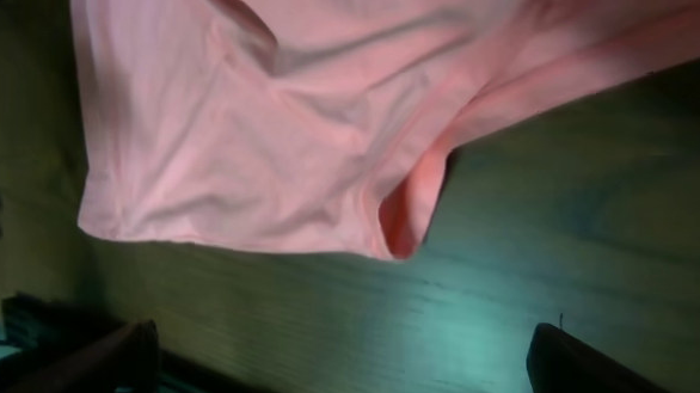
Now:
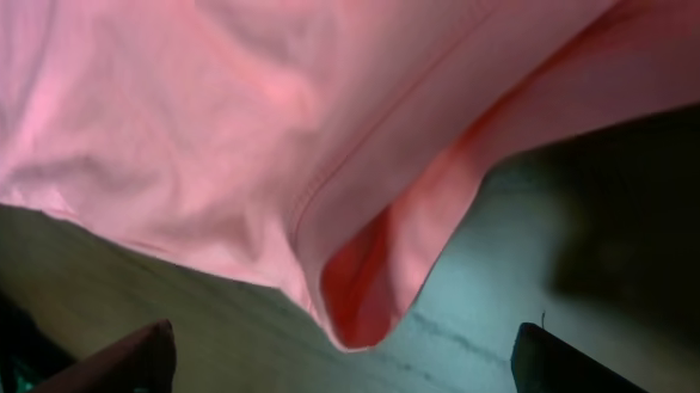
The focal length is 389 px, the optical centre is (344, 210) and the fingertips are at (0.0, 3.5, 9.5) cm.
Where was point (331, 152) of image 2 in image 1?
[373, 163]
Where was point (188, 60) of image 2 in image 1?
[285, 128]
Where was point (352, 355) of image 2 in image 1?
[399, 266]
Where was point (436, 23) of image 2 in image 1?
[417, 98]
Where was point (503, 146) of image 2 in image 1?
[454, 141]
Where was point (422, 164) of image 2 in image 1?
[418, 161]
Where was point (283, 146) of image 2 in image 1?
[346, 164]
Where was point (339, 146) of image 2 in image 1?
[378, 159]
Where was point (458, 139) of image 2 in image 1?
[433, 144]
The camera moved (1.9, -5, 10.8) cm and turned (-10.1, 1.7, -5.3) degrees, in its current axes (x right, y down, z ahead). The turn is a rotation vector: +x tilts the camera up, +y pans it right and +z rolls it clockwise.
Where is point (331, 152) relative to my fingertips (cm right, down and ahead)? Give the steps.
In image 1: (373, 163)
Lens distortion: small
Without the rotation = (373, 163) rotated by (10.1, -1.7, 5.3) degrees = (370, 94)
Parallax in y = 94 − 152 = -58 px
Pixels from centre = 94 − 210 = -116 px
Depth = (focal length × move down − pixels from centre × move ahead) / parallax = (389 × (-5) − (-116) × 10.8) / (-58) = (-1945 − (-1252.8)) / (-58) = -692.2 / (-58) = 11.9 cm
Right of the camera = (x − centre x) × depth / focal length = (331 − 344) × 11.9 / 389 = -0.4 cm
Down from the camera = (y − centre y) × depth / focal length = (152 − 210) × 11.9 / 389 = -1.8 cm
From the fingertips = (right, down, depth) − fingertips = (-0.4, -1.8, 11.9) − (0.0, 3.5, 9.5) = (-0.4, -5.3, 2.4) cm
Between the fingers? no
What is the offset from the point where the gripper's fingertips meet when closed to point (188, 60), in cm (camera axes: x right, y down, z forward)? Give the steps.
In image 1: (285, 128)
Lens distortion: small
Without the rotation = (285, 128) rotated by (10.1, -1.7, 5.3) degrees = (281, 46)
Parallax in x = 281 − 188 = 93 px
Pixels from centre = 281 − 344 = -63 px
Depth = (focal length × move right − pixels from centre × move ahead) / parallax = (389 × 1.9 − (-63) × 10.8) / 93 = (739.1 − (-680.4)) / 93 = 1419.5 / 93 = 15.3 cm
Right of the camera = (x − centre x) × depth / focal length = (188 − 344) × 15.3 / 389 = -6.1 cm
Down from the camera = (y − centre y) × depth / focal length = (60 − 210) × 15.3 / 389 = -5.9 cm
From the fingertips = (right, down, depth) − fingertips = (-6.1, -5.9, 15.3) − (0.0, 3.5, 9.5) = (-6.1, -9.4, 5.8) cm
Between the fingers? no
